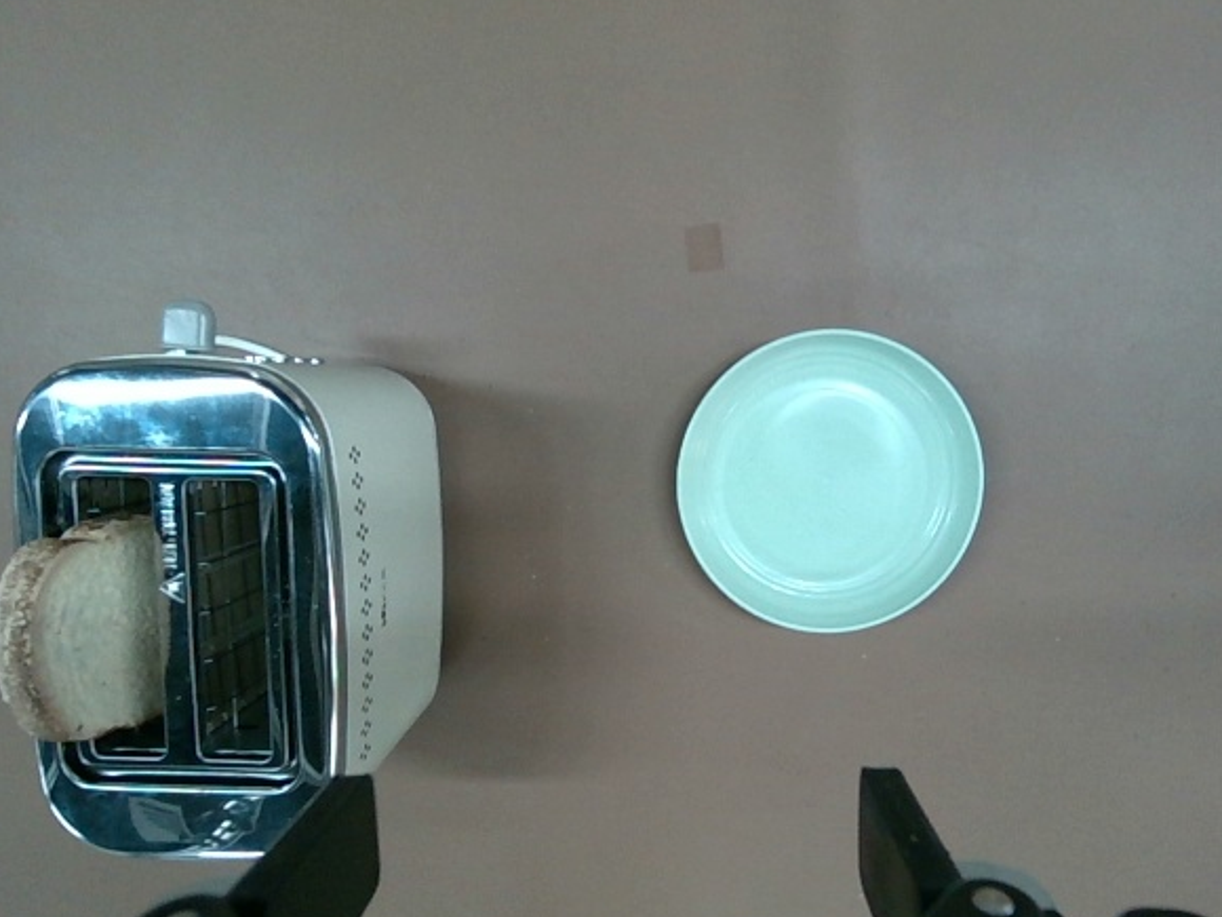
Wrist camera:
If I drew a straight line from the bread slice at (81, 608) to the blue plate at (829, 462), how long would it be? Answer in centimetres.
41.7
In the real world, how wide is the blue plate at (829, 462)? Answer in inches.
7.9
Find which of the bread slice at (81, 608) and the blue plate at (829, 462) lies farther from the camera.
blue plate
